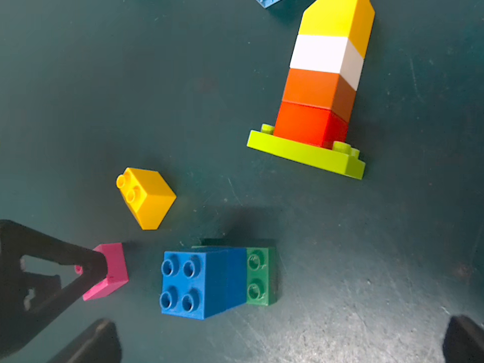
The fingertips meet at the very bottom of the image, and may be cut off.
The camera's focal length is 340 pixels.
[INFO] the blue brick at [204, 274] left-right relation to gripper: left
[INFO] the blue brick at [204, 274] forward offset from the jaw tips along the approach axis: 3 in
[INFO] the green brick at [262, 257] forward distance from tips along the approach axis: 4 in
